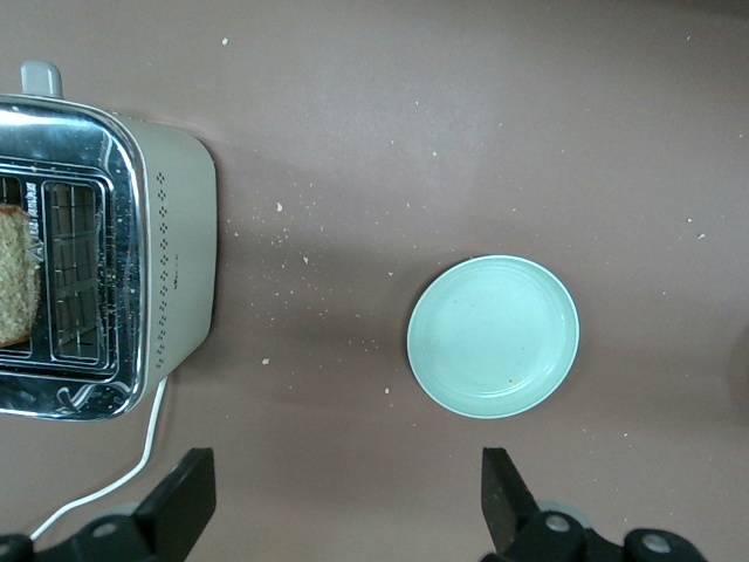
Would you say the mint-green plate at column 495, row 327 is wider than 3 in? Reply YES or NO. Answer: YES
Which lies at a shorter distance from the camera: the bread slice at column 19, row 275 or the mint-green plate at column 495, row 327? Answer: bread slice
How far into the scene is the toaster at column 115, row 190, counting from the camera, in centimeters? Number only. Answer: 32.1
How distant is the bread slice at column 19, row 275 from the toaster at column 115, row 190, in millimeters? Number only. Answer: 103
